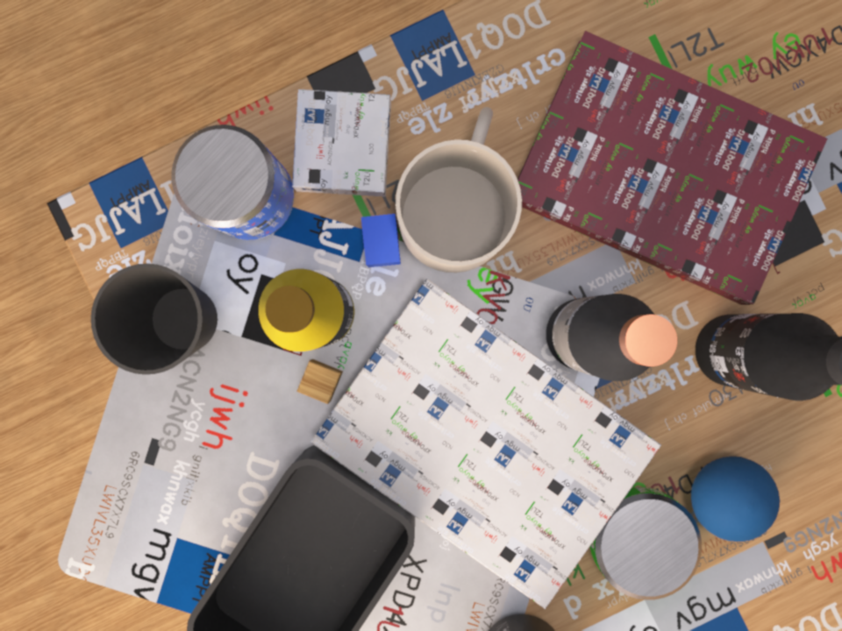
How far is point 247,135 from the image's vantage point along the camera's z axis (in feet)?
2.155

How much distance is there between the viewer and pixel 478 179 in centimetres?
76.2

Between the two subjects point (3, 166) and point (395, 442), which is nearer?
point (395, 442)

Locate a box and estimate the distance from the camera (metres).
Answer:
(486, 443), 0.708 metres

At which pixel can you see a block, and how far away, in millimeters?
[381,240], 730 millimeters

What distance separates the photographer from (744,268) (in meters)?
0.737

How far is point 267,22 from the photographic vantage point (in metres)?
1.423

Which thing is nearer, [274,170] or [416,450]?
[274,170]

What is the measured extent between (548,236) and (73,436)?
37.39 inches

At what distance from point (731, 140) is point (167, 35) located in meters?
0.981

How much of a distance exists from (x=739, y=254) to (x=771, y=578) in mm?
271

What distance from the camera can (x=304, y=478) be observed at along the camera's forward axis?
0.762 m

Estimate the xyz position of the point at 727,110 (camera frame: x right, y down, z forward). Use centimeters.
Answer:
(24.5, -16.4, 73.8)

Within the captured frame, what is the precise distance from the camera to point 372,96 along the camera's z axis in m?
0.738

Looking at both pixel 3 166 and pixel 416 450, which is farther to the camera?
pixel 3 166

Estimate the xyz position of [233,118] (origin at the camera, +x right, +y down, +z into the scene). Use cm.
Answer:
(-15.6, -16.4, 76.6)

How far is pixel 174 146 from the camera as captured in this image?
2.514ft

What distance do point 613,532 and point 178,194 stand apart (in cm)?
42.2

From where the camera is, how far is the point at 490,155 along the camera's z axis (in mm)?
670
